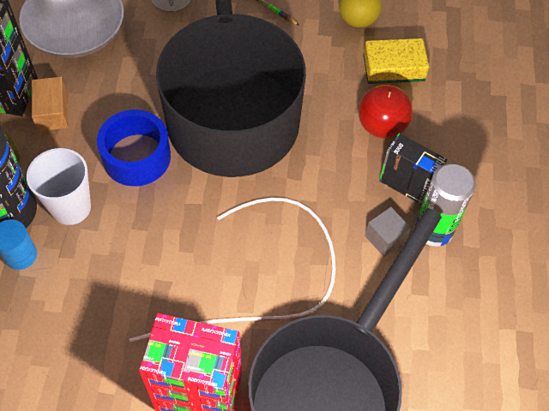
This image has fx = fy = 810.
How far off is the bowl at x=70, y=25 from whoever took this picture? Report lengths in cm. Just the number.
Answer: 126.4
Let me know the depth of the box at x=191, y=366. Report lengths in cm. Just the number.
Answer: 84.4
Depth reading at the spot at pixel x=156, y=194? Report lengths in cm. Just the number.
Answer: 112.5
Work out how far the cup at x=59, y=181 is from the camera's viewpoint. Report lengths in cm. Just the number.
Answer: 109.9
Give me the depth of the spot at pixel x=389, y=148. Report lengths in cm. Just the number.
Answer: 106.8
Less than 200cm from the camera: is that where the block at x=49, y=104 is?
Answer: Yes
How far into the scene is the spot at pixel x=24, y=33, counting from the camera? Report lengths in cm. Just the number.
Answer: 120.7
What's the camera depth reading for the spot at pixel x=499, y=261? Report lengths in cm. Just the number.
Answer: 108.5
